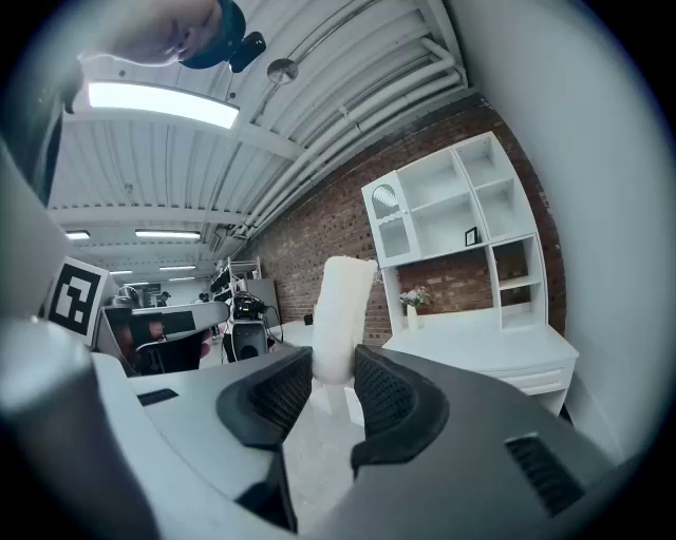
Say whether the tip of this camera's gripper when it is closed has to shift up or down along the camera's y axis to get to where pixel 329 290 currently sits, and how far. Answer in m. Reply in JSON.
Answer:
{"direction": "up", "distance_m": 0.037}

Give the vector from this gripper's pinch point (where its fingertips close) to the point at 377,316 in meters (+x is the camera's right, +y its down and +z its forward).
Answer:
(0.399, 0.426, 1.339)

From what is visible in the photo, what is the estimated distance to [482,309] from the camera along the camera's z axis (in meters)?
0.846

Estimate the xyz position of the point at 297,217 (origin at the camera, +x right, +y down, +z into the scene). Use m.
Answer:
(-0.552, -0.694, 2.165)

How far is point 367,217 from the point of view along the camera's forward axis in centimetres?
147.8

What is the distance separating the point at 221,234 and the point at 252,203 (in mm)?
1129

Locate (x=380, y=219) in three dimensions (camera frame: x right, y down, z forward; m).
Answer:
(0.310, -0.327, 1.063)

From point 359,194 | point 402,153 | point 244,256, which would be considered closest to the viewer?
point 402,153

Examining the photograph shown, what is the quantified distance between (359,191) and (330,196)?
0.403 metres

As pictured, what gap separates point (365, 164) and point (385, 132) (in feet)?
1.220

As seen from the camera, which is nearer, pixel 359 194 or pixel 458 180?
pixel 458 180

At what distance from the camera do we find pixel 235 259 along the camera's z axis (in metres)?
4.089

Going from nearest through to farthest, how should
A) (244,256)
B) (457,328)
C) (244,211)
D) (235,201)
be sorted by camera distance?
(457,328)
(235,201)
(244,211)
(244,256)

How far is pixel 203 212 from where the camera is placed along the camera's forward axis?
214.5 centimetres

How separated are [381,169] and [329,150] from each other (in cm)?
55.2

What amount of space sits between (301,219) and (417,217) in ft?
5.035

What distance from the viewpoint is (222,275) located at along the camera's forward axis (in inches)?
106.84

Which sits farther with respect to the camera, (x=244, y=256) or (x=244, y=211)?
(x=244, y=256)

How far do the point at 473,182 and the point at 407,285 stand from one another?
0.920 m

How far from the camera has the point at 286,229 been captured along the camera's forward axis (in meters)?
2.348

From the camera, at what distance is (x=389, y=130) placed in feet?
3.980

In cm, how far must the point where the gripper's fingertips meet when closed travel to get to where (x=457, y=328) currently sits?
114.5

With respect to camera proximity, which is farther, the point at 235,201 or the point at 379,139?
the point at 235,201

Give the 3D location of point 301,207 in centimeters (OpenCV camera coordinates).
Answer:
(-48.2, -82.5, 210.2)

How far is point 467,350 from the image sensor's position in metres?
0.577

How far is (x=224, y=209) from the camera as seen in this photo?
243.9 cm

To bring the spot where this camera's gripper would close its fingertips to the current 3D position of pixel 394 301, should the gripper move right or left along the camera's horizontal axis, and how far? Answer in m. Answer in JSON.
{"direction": "right", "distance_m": 0.444}
